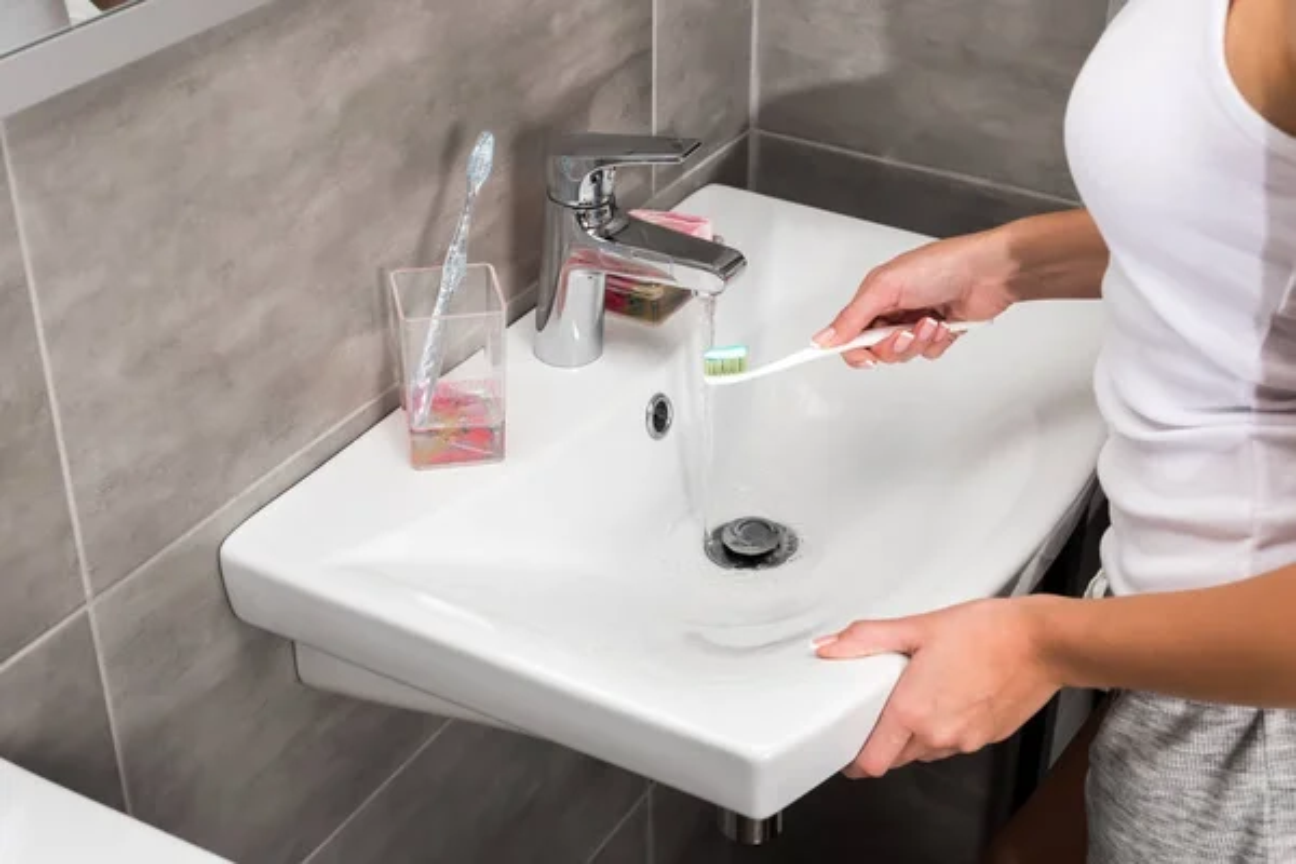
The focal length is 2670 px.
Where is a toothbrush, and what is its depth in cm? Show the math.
Pixel: (450, 281)
Opposite edges: (415, 426), (487, 132)
Size in pixels = sqrt((487 - 415)**2 + (426 - 132)**2) = 303 px
True size ~ 16.7 cm
Depth = focal length * true size / size in pixels = 2670 * 16.7 / 303 = 147.2 cm
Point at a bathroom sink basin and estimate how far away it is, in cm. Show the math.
Pixel: (636, 510)
Opposite edges: (247, 621), (1096, 413)
Size in pixels = sqrt((1096 - 247)**2 + (621 - 413)**2) = 874 px
True size ~ 48.9 cm
Depth = focal length * true size / size in pixels = 2670 * 48.9 / 874 = 149.4 cm
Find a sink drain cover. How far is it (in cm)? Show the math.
Pixel: (750, 545)
Opposite edges: (707, 547), (798, 541)
Size in pixels = sqrt((798 - 707)**2 + (547 - 541)**2) = 91 px
True size ~ 5.3 cm
Depth = focal length * true size / size in pixels = 2670 * 5.3 / 91 = 155.5 cm
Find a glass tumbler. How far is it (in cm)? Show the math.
Pixel: (452, 368)
Opposite edges: (441, 268), (459, 463)
Size in pixels = sqrt((459 - 441)**2 + (463 - 268)**2) = 196 px
True size ~ 10.9 cm
Depth = focal length * true size / size in pixels = 2670 * 10.9 / 196 = 148.5 cm
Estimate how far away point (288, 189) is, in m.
1.388
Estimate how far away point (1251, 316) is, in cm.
128.8
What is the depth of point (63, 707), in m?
1.356
